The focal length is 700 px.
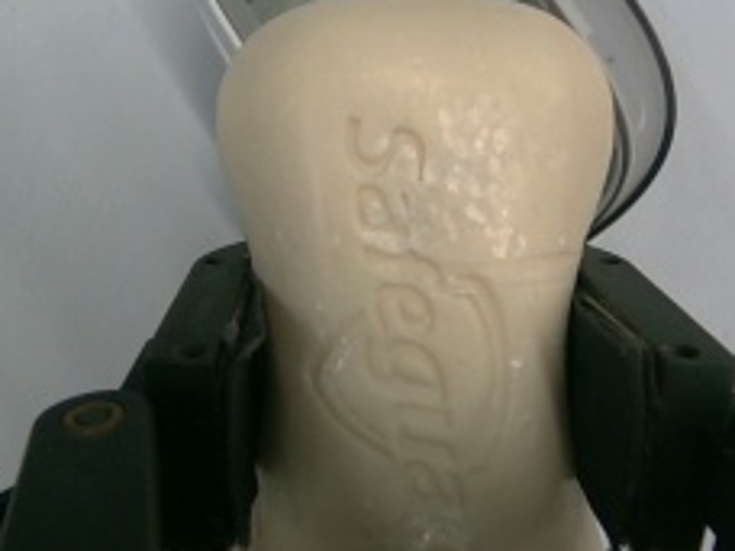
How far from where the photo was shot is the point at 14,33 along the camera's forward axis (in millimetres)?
208

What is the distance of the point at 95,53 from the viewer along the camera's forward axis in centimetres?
20.9

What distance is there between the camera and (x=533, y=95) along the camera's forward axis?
0.082 metres

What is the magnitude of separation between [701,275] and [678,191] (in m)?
0.027

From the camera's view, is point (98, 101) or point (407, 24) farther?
point (98, 101)

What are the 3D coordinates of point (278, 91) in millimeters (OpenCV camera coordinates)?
(-10, -21, 81)

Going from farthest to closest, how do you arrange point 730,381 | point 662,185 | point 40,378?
1. point 662,185
2. point 40,378
3. point 730,381

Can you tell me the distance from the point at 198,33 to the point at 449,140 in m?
0.158

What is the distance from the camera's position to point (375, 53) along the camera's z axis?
0.263ft

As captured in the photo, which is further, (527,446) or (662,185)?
(662,185)

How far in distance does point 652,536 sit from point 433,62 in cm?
5.7

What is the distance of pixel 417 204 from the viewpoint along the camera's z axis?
80 millimetres

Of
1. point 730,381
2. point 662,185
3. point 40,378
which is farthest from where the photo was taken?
point 662,185

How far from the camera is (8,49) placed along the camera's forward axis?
0.679 feet

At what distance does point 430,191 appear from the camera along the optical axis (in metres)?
0.079

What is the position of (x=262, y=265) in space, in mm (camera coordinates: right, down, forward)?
(-13, -1, 86)

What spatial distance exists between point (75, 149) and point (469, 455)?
169mm

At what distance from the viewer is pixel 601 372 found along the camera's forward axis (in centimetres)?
8.1

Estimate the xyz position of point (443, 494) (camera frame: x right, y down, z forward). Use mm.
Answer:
(9, 25, 81)

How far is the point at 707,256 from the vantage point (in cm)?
21.8

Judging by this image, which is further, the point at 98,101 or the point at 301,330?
the point at 98,101

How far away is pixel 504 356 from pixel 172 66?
166 millimetres

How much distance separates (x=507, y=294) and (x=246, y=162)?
0.035 m
